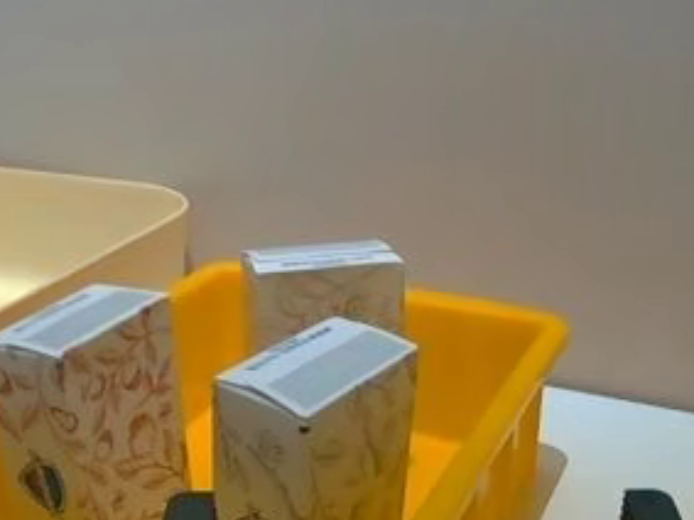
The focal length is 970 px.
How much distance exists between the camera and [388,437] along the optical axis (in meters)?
0.30

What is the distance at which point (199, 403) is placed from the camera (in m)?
0.47

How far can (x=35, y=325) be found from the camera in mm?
323

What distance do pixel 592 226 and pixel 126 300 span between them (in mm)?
255

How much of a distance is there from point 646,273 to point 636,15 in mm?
126

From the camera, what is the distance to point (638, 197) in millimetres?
478

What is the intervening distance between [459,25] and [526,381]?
0.21 metres

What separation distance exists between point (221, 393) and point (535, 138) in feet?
0.88

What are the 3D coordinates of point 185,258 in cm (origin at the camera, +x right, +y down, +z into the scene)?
(-9.2, 0.0, 55.1)

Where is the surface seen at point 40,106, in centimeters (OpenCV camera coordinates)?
(-19.1, -9.5, 61.3)

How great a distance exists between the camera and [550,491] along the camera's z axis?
0.42 metres

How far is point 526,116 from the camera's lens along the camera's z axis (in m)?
0.49

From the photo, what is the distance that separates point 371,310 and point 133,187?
0.25m

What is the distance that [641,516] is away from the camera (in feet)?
0.53

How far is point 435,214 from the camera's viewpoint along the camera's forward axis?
0.53 metres

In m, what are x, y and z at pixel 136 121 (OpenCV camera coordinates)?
(-0.126, -0.082, 0.586)

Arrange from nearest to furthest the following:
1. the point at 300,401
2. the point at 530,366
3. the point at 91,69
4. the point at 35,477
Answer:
the point at 300,401 < the point at 35,477 < the point at 530,366 < the point at 91,69

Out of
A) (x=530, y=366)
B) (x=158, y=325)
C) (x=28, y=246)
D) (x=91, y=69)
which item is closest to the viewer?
(x=158, y=325)

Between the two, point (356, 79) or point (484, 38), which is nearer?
point (484, 38)

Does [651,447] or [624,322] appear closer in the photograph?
[651,447]

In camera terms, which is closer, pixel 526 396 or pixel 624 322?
pixel 526 396

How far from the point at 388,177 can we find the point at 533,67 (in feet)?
0.32

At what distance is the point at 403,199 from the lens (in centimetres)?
53.0
